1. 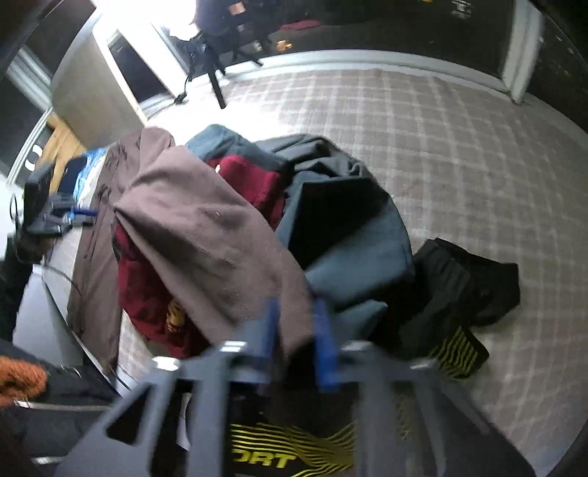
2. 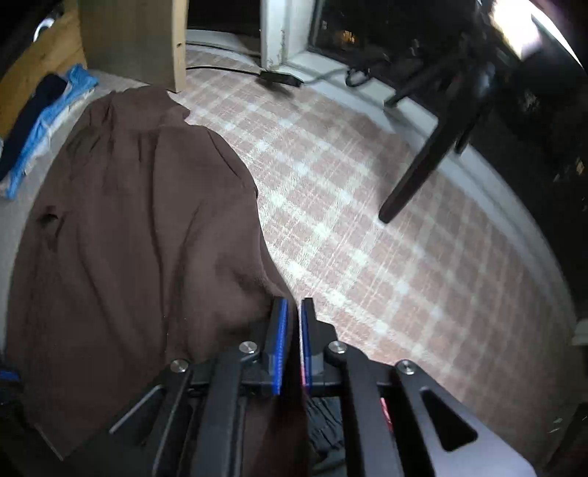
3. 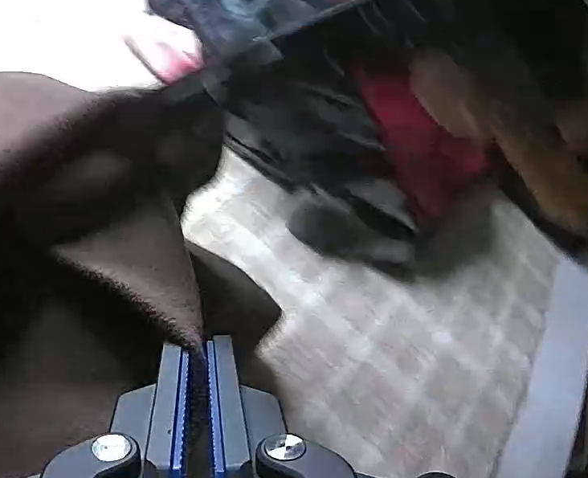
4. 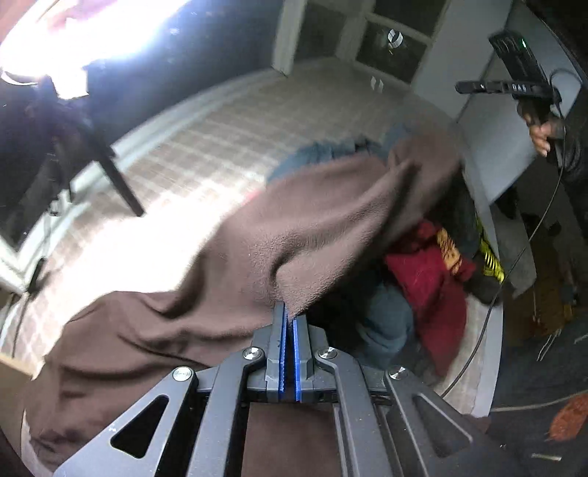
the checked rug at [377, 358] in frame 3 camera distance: 24.0 centimetres
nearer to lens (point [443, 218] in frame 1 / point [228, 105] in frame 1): point [443, 218] in frame 1
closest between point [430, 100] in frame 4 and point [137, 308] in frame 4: point [137, 308] in frame 4
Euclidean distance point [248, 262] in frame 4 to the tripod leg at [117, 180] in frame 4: 20.8 centimetres
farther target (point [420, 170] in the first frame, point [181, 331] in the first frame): point [420, 170] in the first frame
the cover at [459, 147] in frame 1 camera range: 24.0 centimetres
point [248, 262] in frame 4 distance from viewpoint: 13.9 centimetres
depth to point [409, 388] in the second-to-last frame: 23.8 centimetres
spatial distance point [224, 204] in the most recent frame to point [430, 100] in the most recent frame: 133.8 centimetres
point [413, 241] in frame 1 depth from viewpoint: 22.3 centimetres
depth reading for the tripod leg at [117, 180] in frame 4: 20.0 centimetres
